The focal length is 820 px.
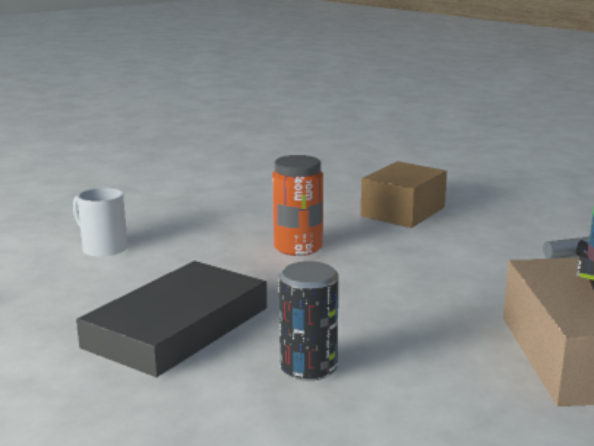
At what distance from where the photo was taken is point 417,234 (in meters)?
1.335

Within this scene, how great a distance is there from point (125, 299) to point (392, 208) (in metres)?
0.519

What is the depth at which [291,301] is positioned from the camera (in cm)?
88.7

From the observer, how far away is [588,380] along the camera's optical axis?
851mm

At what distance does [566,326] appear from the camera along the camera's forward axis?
2.803 feet

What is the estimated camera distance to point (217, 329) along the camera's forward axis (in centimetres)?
100.8

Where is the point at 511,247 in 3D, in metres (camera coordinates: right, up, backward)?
(0.340, -0.039, -1.280)

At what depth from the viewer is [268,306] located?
1.097 metres

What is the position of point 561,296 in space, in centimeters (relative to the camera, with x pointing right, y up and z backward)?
(30.4, -8.4, -92.4)

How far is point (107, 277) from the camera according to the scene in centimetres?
119.0

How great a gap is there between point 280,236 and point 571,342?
0.530m

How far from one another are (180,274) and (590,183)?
2.931 feet

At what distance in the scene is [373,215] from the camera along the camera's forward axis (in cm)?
140.0
